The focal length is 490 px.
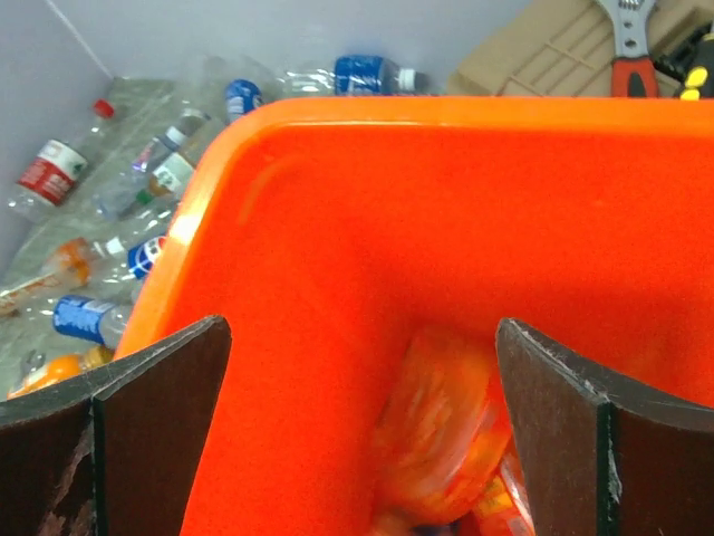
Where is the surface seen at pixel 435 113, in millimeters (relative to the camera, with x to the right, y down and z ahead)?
(35, -68, 212)

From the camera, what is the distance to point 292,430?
0.287m

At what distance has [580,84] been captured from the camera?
1.286 feet

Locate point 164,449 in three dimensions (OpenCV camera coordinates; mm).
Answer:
(-42, 40, 108)

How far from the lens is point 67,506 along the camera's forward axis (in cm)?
7.6

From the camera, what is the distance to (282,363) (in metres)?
0.278

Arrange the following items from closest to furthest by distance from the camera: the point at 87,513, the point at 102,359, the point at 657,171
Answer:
the point at 87,513 → the point at 657,171 → the point at 102,359

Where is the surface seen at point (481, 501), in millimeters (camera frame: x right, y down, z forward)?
(91, 170, 347)

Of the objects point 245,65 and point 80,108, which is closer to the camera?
point 245,65

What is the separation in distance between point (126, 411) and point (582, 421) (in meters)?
0.084

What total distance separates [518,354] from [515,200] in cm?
13.2

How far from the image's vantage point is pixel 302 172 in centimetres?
25.8

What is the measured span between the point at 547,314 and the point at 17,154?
866 mm

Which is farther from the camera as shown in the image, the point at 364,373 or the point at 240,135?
the point at 364,373

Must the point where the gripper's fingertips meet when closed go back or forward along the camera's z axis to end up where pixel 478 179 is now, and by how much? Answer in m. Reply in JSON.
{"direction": "forward", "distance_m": 0.084}

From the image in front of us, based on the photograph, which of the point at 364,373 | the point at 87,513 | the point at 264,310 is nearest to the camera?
the point at 87,513

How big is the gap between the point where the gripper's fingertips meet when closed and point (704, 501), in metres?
0.103

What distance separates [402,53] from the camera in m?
0.684

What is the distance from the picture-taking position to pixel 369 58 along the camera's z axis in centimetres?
69.2

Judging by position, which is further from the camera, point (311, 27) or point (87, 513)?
point (311, 27)

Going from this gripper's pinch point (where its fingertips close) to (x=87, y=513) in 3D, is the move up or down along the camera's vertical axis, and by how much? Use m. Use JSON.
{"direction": "down", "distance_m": 0.022}

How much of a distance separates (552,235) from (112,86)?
958mm

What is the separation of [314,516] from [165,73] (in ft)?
2.746

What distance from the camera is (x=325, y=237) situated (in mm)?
291

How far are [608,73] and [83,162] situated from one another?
2.587 ft

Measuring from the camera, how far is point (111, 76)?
0.947 meters

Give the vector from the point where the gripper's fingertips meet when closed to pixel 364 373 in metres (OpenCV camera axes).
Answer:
(0.004, 0.061, 0.214)
